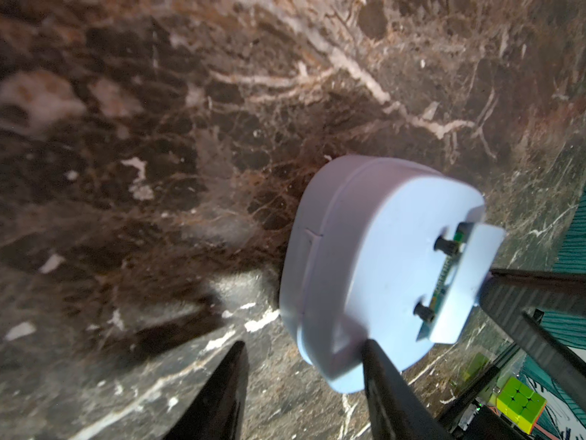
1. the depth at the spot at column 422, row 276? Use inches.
About 3.9in
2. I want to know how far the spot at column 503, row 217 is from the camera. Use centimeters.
About 23.5cm
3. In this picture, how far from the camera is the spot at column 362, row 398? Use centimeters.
About 19.5cm
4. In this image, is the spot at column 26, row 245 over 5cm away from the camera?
Yes
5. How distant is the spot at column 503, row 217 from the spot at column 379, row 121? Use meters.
About 0.209m
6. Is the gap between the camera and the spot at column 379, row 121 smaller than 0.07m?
No
